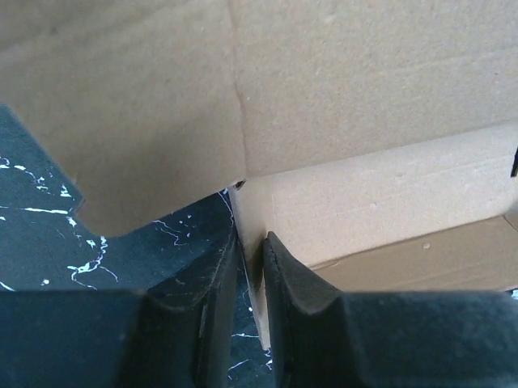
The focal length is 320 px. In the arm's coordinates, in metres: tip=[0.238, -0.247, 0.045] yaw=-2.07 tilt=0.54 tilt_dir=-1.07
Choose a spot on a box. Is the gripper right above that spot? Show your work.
Box: pixel (364, 116)
Going straight down, the gripper lands at: (249, 236)
Error right in the picture ≈ 0.020 m
Error up in the picture ≈ 0.062 m
Picture right, in the arm's axes = (cos(yaw), sin(yaw)) = (cos(-2.07), sin(-2.07)) = (-0.479, -0.878)
Picture up, in the arm's axes = (-sin(yaw), cos(yaw)) = (0.878, -0.479)
Move = error right * picture right + error up * picture up = 0.020 * (-0.479, -0.878) + 0.062 * (0.878, -0.479) = (0.045, -0.047) m
Goal = tip + move = (0.238, -0.247) + (0.045, -0.047) = (0.283, -0.294) m
Distance to move = sqrt(0.045^2 + (-0.047)^2) = 0.065 m
Lined up (within 0.02 m)? 0.065 >= 0.02, so no
